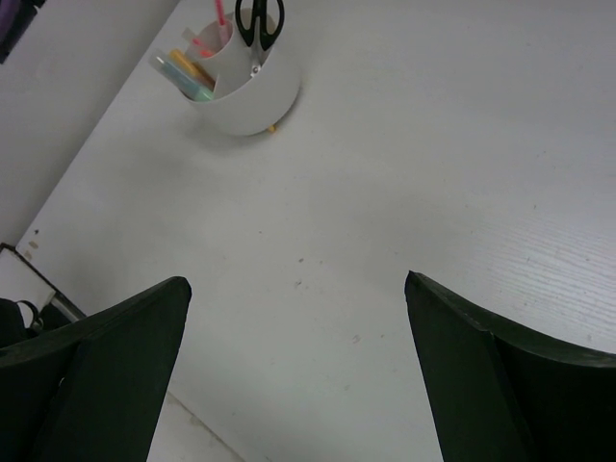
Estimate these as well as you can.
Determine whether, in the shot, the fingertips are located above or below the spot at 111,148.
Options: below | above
below
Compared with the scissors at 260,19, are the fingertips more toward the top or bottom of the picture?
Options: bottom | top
bottom
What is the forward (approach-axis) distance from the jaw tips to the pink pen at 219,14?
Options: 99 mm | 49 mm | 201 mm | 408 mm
408 mm
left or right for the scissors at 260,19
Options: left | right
left
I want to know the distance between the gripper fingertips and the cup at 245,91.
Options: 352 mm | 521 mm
352 mm
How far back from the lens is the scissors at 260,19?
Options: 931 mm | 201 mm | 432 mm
432 mm
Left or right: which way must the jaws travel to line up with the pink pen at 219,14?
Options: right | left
left
